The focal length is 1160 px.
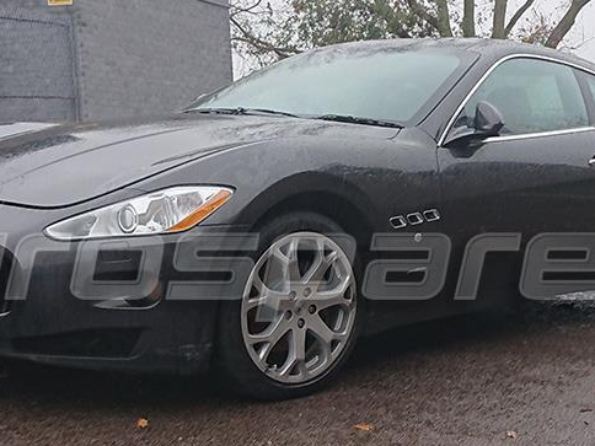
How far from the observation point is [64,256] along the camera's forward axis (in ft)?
12.6

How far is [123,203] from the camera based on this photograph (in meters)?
3.95

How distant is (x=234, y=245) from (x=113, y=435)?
0.77 meters

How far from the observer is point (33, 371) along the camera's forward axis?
4647 mm

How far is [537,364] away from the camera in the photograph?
514 centimetres

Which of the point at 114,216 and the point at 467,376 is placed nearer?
the point at 114,216

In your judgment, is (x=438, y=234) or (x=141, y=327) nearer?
(x=141, y=327)

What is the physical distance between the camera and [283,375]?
4.29 meters

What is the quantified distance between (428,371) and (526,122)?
1364mm

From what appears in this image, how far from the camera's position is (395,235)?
15.3ft

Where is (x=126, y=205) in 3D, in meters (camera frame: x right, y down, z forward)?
(-0.59, -0.06, 3.95)

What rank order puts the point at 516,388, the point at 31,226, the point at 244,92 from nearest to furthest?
1. the point at 31,226
2. the point at 516,388
3. the point at 244,92

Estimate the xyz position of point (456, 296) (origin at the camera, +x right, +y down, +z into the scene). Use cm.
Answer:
(69, 32, 505)

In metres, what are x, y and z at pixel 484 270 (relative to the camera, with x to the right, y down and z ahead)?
(0.83, 0.21, 5.16)

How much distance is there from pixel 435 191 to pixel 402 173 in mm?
212

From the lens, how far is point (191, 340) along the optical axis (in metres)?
4.02

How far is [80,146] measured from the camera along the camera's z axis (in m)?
4.49

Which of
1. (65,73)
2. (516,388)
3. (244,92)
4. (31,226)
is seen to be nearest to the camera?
(31,226)

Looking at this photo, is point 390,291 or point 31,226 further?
point 390,291

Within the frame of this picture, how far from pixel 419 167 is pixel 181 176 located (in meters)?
1.16

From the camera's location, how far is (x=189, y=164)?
4.13m

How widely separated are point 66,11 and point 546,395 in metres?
11.2

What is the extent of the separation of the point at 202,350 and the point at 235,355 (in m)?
0.12
